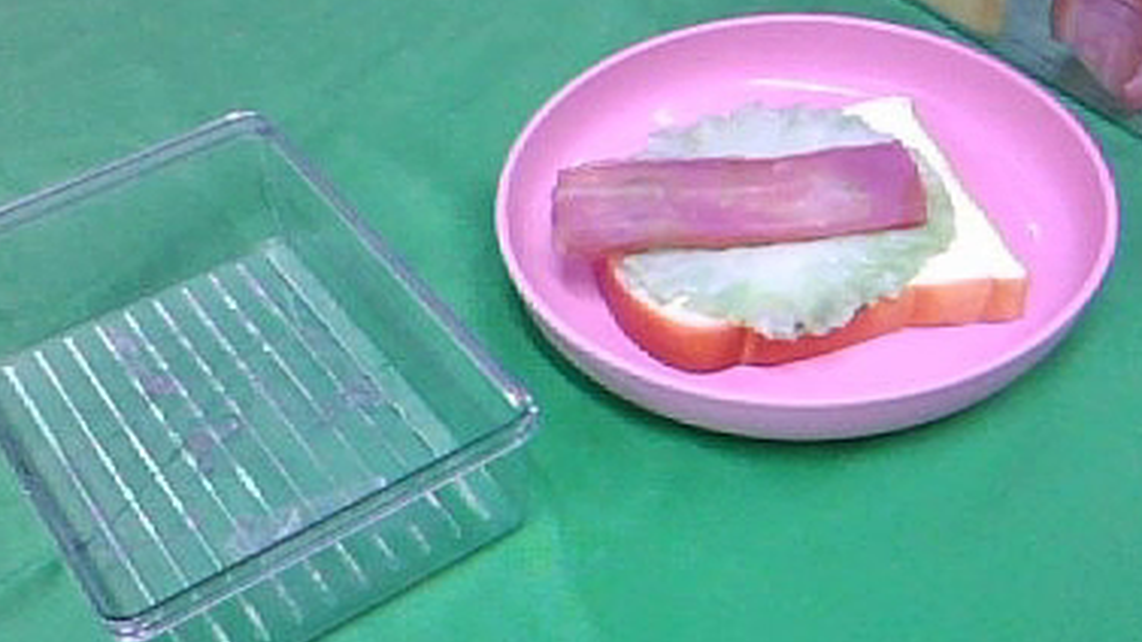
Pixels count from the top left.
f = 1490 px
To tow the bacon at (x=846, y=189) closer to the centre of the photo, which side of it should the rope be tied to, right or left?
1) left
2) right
1
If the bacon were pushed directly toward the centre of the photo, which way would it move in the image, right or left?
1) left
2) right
1
